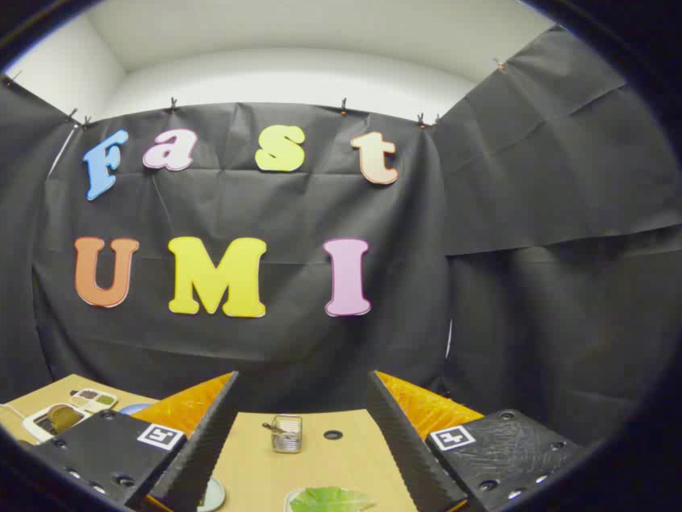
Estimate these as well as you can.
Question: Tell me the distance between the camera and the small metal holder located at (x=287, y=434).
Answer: 49.2 cm

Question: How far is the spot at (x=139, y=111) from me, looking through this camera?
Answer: 77.4 cm

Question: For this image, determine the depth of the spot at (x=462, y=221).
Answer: 89.6 cm

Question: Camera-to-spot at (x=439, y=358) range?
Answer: 90.7 cm

